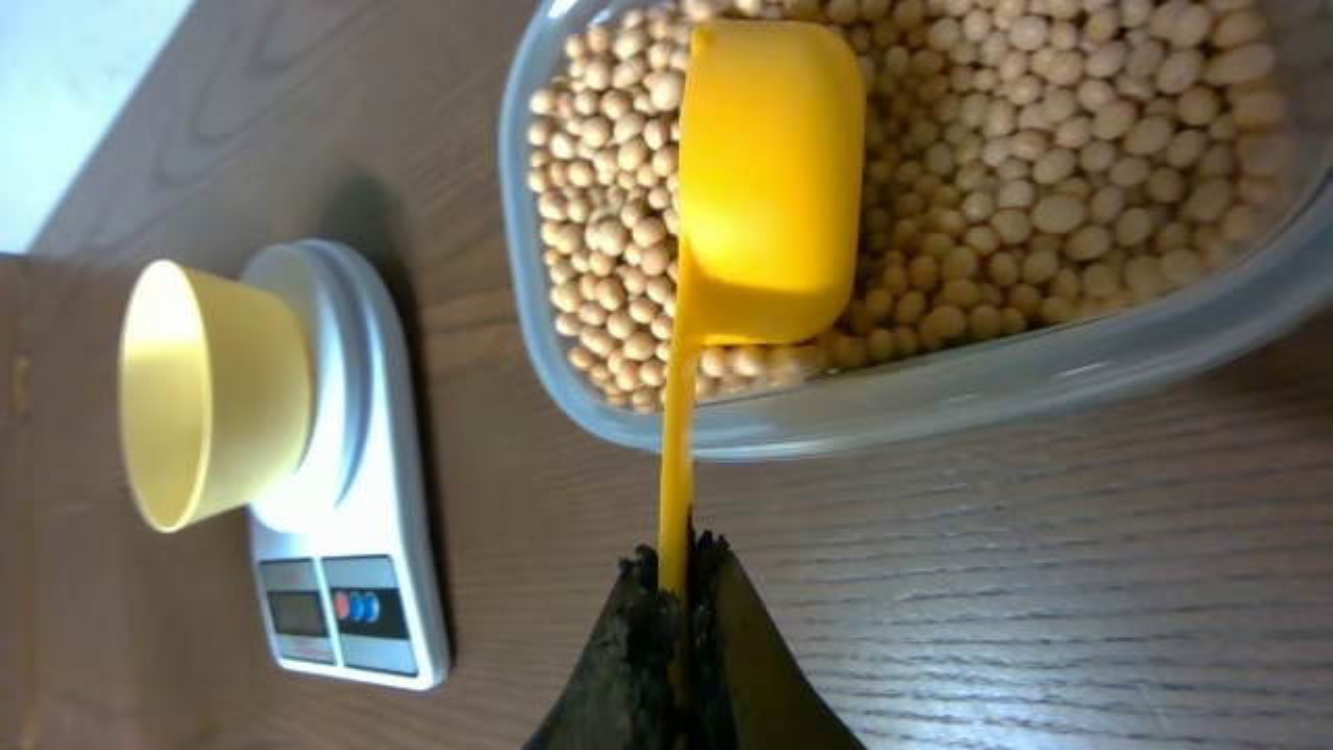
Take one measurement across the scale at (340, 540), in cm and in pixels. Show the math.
Physical size: about 21.3 cm
Edges: (299, 243), (360, 680)
Apparent size = sqrt((360 - 299)^2 + (680 - 243)^2) = 441 px
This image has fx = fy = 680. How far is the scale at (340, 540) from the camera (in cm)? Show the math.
Distance from the camera = focal length * physical size / apparent size = 680 * 21.3 / 441 = 32.8 cm
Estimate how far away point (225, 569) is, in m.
0.46
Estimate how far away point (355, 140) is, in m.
0.36
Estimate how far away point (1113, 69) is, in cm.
12.2
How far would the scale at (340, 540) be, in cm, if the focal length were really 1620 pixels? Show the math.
Distance from the camera = focal length * physical size / apparent size = 1620 * 21.3 / 441 = 78.2 cm
